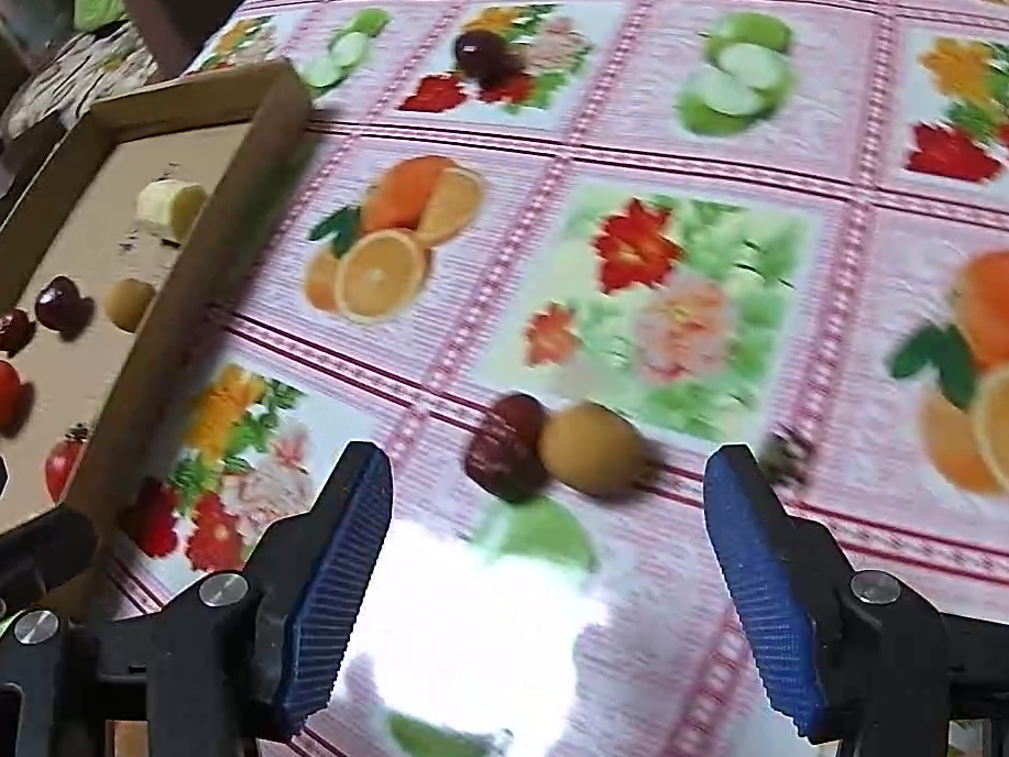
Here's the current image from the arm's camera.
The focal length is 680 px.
Q1. I'm curious how wide the wrinkled red date at <507, 447> is. I need it in inches.
A1. Looks like 0.9 in.

Q2. How far away from the viewer does the wrinkled red date at <507, 447> sit, in inches?
A2. It's about 7.6 in away.

Q3. Tell me the distance from the viewpoint to the round tan fruit at <593, 447>. I need it in inches.
A3. About 7.1 in from the camera.

Q4. Let me check the distance from the round tan fruit at <593, 447> to the wrinkled red date at <507, 447>. I need it in inches.
A4. approx 1.1 in

